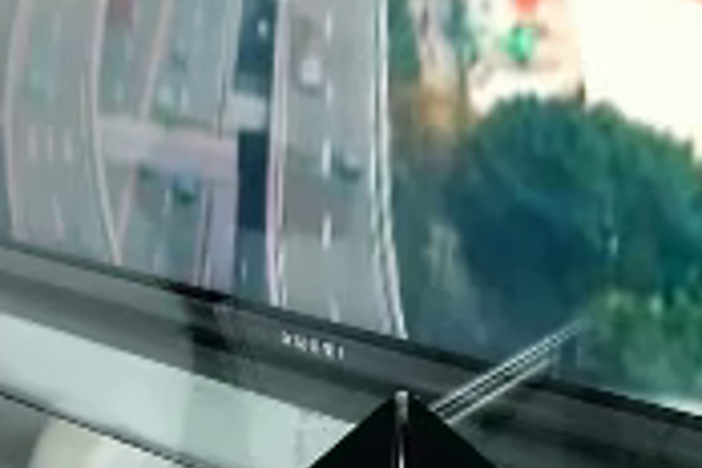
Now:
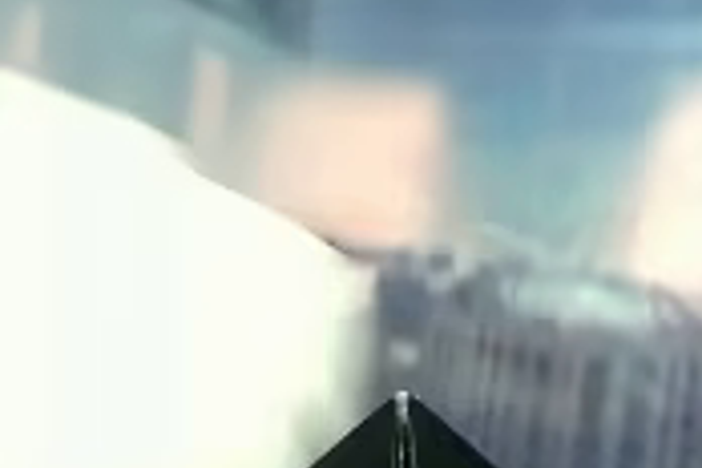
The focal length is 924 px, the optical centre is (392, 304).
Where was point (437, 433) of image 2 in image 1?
on the gripper
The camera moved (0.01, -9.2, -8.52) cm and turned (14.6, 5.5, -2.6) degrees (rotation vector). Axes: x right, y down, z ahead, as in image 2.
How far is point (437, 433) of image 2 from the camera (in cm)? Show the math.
In image 1: it moves with the camera, so can't triangulate
Estimated depth ≈ 17.7 cm
